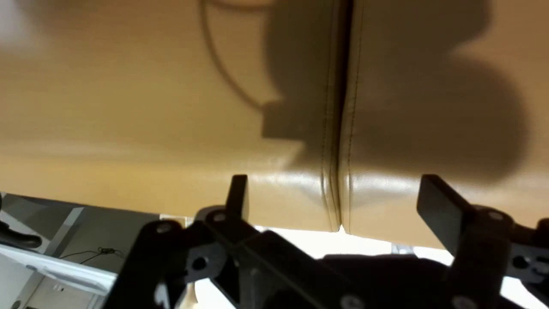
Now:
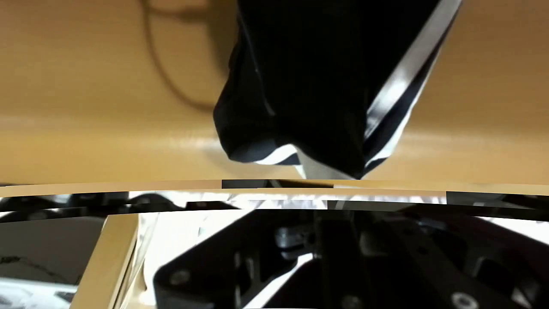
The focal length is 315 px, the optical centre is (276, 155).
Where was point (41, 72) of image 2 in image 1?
[63, 107]
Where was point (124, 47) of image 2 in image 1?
[131, 79]
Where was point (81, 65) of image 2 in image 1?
[95, 99]
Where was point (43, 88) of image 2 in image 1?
[63, 122]
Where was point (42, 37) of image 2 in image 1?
[66, 72]
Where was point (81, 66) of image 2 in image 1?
[94, 99]
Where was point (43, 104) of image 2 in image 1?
[62, 138]
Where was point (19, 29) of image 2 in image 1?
[49, 67]
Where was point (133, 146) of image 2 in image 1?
[142, 179]
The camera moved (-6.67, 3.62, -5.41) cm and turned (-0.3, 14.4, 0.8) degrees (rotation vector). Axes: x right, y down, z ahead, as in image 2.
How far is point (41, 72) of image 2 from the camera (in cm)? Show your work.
Same point in image 1: (63, 107)
Lens distortion: small
Without the rotation = (63, 107) rotated by (0.3, -14.4, -0.8) degrees = (-81, 97)
Shift in x = -81 − 41 = -122 px
Pixels from centre = -81 − 276 = -357 px
Depth = (focal length × move right − pixels from centre × move ahead) ÷ shift = (315 × (-6.67) − (-357) × (-5.41)) ÷ (-122) = (-2101.05 − 1931.37) ÷ (-122) = -4032.42 ÷ (-122) = 33.1 cm
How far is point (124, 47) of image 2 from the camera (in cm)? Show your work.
Same point in image 1: (131, 79)
Lens distortion: small
Without the rotation = (131, 79) rotated by (0.3, -14.4, -0.8) degrees = (18, 67)
Shift in x = 18 − 124 = -106 px
Pixels from centre = 18 − 276 = -258 px
Depth = (focal length × move right − pixels from centre × move ahead) ÷ shift = (315 × (-6.67) − (-258) × (-5.41)) ÷ (-106) = (-2101.05 − 1395.78) ÷ (-106) = -3496.83 ÷ (-106) = 33.0 cm
